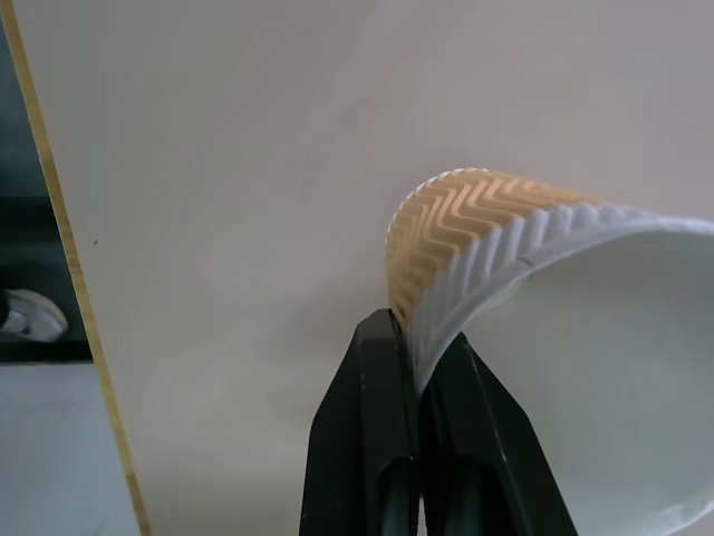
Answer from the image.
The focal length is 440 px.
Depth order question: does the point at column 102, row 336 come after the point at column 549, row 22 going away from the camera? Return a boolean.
True
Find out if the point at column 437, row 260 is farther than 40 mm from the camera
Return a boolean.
True
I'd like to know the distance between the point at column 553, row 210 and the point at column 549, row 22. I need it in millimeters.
114 mm
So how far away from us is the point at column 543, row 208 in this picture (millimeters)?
71 mm
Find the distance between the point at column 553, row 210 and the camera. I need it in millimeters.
70 mm
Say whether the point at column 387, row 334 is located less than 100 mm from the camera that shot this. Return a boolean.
True
